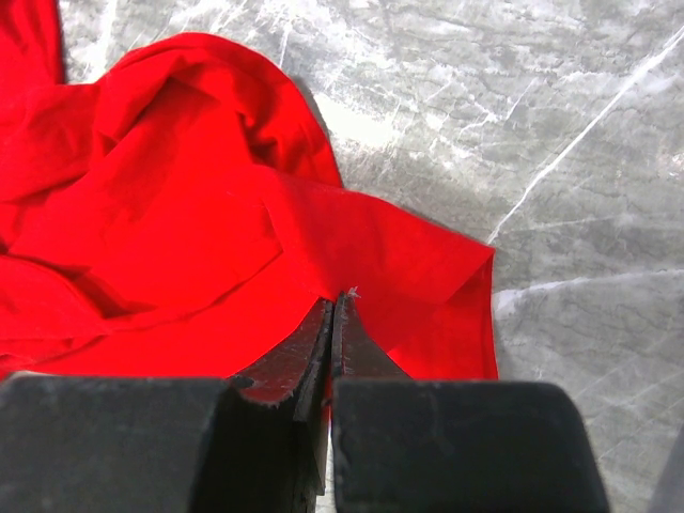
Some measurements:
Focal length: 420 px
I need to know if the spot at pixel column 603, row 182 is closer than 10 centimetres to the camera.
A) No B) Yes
A) No
